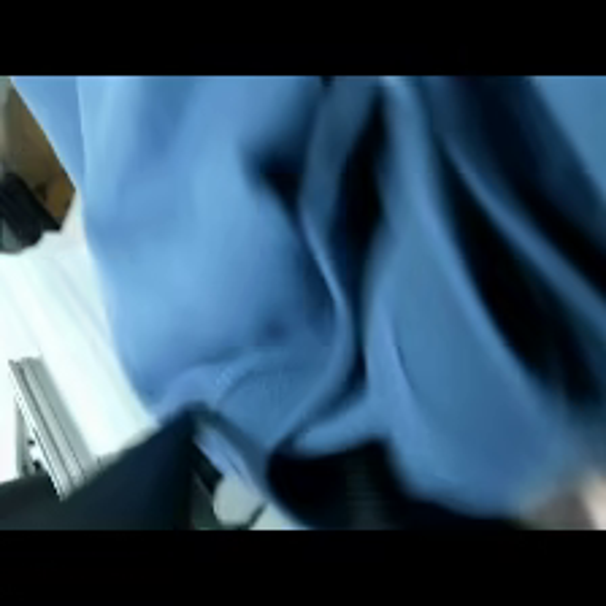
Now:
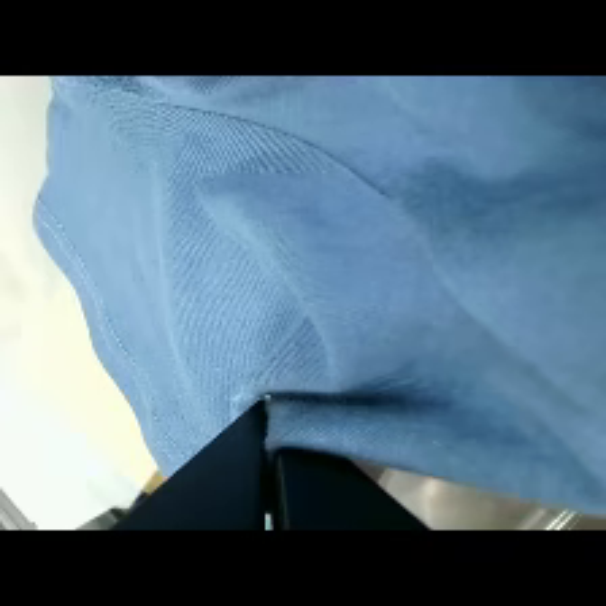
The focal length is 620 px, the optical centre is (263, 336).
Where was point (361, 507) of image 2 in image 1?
on the gripper
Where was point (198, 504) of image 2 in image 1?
on the gripper
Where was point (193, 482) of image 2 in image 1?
on the gripper
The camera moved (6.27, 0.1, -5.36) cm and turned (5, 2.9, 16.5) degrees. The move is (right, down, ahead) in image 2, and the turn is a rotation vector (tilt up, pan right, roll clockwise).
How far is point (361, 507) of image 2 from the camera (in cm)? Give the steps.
Match in image 1: it moves with the camera, so can't triangulate
Depth by eye ≈ 13.0 cm
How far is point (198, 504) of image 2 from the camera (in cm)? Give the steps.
Match in image 1: it moves with the camera, so can't triangulate
Depth by eye ≈ 13.1 cm
